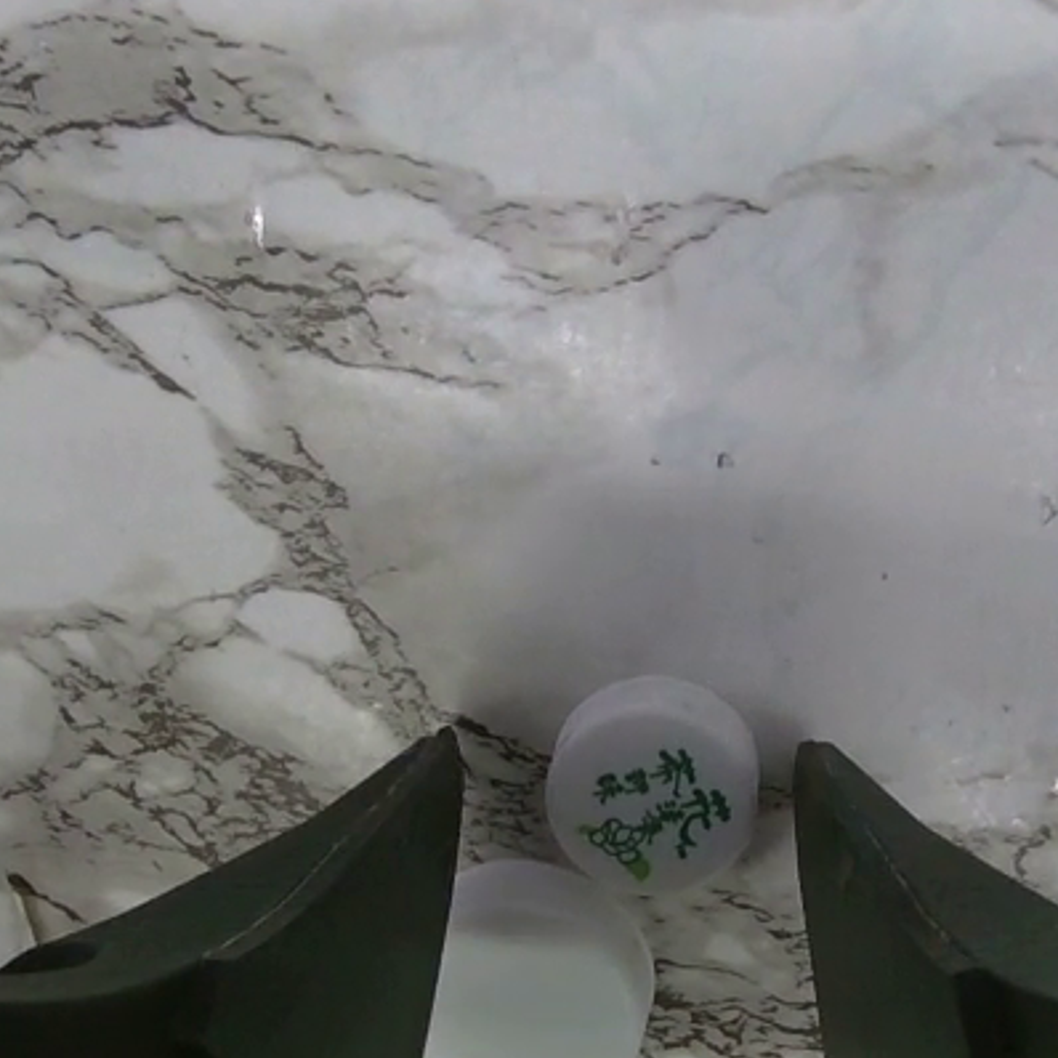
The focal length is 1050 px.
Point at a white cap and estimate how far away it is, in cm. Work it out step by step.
Pixel: (655, 758)
Endpoints: (652, 676), (652, 891)
Apparent span = 891 - 676 = 215 px
True span: about 3.1 cm
Depth = focal length * true span / apparent span = 1050 * 3.1 / 215 = 15.1 cm
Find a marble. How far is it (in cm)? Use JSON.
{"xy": [979, 378], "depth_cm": 13.6}
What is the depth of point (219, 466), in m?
0.147
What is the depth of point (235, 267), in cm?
13.9
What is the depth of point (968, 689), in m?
0.148
